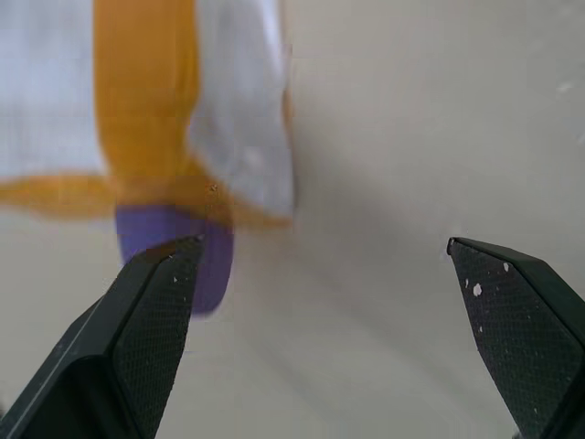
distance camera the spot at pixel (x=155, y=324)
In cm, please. approximately 7.0 cm
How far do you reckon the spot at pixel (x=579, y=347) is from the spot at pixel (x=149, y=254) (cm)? approximately 8.3 cm
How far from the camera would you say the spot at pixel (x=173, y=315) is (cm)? approximately 8.0 cm
